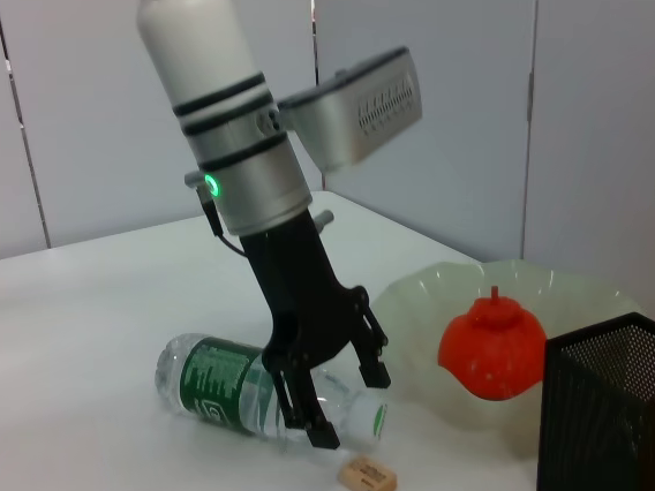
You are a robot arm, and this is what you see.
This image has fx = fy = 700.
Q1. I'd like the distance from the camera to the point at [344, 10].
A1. About 91.4 cm from the camera.

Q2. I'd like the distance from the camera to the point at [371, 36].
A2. About 87.8 cm from the camera.

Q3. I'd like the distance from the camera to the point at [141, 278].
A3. About 79.6 cm from the camera.

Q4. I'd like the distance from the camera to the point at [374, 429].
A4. About 46.5 cm from the camera.

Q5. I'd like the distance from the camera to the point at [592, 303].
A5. About 59.2 cm from the camera.

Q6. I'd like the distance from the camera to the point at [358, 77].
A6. About 36.1 cm from the camera.

